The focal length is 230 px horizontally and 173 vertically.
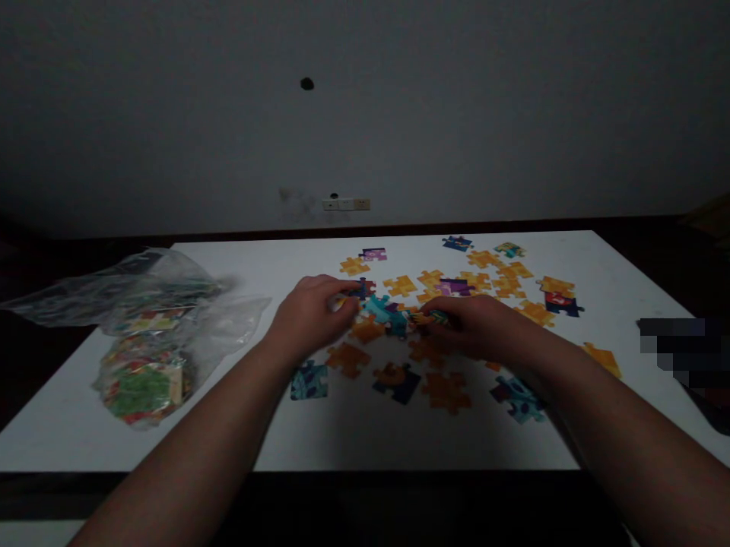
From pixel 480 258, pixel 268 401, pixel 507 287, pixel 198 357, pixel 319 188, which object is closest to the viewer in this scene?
pixel 268 401

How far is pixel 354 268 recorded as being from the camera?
1.425 ft

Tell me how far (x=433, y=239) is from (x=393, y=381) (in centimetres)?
34.5

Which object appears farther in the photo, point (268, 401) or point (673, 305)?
point (673, 305)

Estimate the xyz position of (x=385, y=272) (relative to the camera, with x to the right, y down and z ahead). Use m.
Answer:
(0.038, -0.003, 0.424)

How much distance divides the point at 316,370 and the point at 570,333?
35.5 cm

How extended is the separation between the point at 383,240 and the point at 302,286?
24.2cm

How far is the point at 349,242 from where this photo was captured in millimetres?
487

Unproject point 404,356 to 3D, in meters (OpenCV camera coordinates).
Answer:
(0.054, 0.147, 0.316)

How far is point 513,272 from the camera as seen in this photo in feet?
1.335

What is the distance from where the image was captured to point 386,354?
0.319m

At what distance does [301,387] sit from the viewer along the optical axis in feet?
0.971

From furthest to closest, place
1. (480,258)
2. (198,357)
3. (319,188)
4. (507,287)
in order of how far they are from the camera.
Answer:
1. (319,188)
2. (480,258)
3. (507,287)
4. (198,357)

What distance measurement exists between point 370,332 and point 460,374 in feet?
0.435

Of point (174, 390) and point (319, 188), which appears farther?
point (319, 188)

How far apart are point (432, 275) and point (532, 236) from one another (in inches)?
10.14

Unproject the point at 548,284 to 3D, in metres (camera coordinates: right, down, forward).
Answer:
(0.304, 0.024, 0.383)

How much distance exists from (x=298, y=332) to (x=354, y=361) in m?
0.103

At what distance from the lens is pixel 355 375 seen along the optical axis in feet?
0.993

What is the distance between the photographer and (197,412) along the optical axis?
0.228 m

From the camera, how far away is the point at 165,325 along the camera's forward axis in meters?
0.330

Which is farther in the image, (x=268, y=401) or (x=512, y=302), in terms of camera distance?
(x=512, y=302)

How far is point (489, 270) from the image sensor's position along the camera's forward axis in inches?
16.29
